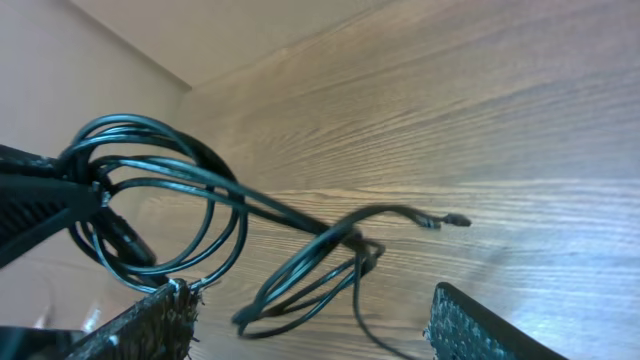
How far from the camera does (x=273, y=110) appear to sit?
0.701 m

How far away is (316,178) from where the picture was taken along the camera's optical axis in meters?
0.539

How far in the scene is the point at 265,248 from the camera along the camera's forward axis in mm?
550

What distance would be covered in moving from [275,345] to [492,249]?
318mm

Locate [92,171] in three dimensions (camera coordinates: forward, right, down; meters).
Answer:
(0.167, -0.117, -0.004)

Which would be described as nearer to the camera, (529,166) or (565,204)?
(565,204)

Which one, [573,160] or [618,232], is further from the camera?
[573,160]

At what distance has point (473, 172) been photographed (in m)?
0.380

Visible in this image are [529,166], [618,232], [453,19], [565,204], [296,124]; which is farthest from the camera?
[296,124]

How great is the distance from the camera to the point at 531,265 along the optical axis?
0.311 m

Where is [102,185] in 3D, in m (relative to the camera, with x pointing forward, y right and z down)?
(0.168, -0.112, 0.004)

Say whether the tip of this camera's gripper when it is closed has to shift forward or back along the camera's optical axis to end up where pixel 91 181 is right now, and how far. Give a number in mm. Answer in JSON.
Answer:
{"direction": "forward", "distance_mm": 74}

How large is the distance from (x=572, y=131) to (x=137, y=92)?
1082mm

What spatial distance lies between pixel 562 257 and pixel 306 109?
0.464 meters

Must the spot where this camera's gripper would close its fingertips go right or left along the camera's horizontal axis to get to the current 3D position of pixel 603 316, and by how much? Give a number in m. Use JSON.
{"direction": "right", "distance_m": 0.238}

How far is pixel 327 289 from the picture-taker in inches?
17.47

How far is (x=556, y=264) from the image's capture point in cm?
29.9

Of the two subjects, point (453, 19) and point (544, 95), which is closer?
point (544, 95)

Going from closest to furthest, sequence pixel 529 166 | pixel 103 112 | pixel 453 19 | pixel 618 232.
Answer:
pixel 618 232 < pixel 529 166 < pixel 453 19 < pixel 103 112

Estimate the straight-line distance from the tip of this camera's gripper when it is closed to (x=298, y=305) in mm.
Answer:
395

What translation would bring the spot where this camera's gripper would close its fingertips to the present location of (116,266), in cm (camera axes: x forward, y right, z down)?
(9.4, -11.8, 1.7)

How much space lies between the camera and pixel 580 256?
291mm

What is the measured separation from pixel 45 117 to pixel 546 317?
109.1cm

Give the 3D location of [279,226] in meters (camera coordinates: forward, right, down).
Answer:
(0.549, -0.064, 0.081)

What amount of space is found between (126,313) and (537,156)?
0.393 meters

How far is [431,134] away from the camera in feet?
1.428

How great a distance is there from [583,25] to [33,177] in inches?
20.47
